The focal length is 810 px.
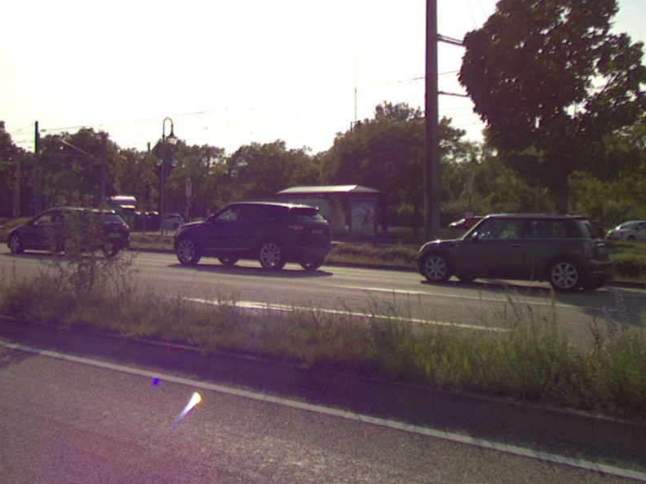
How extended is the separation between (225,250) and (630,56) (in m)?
10.2

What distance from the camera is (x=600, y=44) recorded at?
61.1 feet

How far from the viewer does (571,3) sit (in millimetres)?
19126

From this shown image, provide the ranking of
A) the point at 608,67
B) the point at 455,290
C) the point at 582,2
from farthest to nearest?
the point at 608,67
the point at 582,2
the point at 455,290

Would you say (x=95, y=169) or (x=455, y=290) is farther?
(x=95, y=169)

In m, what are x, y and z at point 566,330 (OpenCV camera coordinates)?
(2.59, 0.90, 9.36)

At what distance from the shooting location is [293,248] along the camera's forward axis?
742 inches

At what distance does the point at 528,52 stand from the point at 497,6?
1.74 metres

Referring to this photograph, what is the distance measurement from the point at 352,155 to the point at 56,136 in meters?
32.8

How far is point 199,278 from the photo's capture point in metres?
15.5

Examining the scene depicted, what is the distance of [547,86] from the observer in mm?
18458

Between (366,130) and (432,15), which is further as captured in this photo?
(366,130)

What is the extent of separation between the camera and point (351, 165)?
5120 cm

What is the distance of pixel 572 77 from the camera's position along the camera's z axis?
1934 centimetres

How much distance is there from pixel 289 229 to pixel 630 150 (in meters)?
7.87

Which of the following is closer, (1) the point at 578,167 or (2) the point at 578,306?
(2) the point at 578,306

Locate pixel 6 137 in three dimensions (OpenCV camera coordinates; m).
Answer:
(-15.78, -5.03, 38.29)

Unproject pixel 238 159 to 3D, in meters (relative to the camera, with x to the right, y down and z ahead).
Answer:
(-8.22, -7.80, 77.89)

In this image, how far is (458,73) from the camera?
20020mm

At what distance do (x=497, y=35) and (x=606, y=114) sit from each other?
3102 mm

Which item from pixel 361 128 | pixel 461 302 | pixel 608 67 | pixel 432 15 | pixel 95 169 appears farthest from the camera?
pixel 95 169

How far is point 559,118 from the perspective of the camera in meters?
18.5

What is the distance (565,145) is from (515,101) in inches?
59.7
